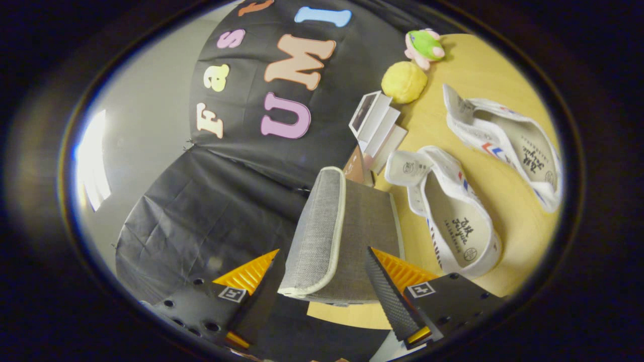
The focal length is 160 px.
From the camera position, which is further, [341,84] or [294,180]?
[294,180]

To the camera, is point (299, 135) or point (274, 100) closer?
point (274, 100)

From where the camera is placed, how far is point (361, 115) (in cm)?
47.2

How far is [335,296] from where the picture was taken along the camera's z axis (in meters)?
0.147

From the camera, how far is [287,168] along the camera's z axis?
116.6 centimetres

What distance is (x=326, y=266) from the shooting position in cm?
15.8

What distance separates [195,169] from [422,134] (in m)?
1.375

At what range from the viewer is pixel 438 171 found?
17.0 cm

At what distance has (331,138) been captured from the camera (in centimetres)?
94.0

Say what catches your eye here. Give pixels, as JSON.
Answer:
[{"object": "grey fabric storage-box lid", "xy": [322, 231]}]

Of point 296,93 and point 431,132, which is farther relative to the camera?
point 296,93

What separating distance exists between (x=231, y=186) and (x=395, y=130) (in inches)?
39.93

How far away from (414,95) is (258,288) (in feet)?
1.685

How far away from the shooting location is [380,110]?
378mm

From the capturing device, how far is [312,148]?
1009mm

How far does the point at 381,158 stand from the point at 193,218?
3.290 feet

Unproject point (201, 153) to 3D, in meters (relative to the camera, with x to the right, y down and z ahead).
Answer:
(-1.068, -0.334, 1.091)

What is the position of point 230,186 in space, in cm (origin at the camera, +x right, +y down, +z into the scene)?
(-64.0, -1.0, 97.1)
